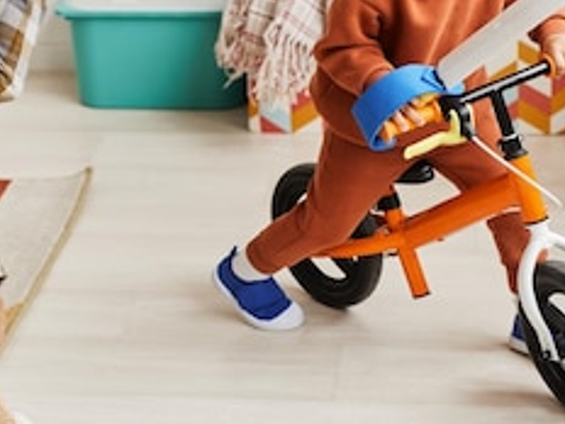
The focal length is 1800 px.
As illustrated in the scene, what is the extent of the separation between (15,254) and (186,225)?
0.94ft

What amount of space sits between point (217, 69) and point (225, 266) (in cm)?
92

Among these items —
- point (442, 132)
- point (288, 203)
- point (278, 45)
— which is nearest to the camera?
point (442, 132)

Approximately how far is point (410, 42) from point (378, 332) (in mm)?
487

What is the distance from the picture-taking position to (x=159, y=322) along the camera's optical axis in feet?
8.60

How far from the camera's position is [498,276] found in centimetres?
270

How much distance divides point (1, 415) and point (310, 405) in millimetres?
496

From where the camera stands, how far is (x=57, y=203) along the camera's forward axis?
3.04 meters

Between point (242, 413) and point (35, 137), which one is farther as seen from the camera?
point (35, 137)

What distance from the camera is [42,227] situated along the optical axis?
2.95 m

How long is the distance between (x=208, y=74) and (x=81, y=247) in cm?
68

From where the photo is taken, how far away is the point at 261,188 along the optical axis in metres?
3.08

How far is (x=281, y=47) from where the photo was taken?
316 cm

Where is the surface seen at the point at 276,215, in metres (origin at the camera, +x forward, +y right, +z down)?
(2.67, -0.01, 0.01)

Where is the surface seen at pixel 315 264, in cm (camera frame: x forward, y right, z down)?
(264, 5, 8)

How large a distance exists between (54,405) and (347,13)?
0.66 metres

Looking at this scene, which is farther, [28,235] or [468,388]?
[28,235]

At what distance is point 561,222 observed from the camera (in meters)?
2.88

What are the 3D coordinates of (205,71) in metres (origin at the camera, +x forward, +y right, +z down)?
(3.46, -0.15, -0.27)

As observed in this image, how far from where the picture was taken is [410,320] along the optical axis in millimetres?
2588

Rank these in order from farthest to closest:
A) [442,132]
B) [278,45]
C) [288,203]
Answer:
[278,45] > [288,203] > [442,132]

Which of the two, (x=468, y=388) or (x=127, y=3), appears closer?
(x=468, y=388)

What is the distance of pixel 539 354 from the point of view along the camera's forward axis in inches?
91.7
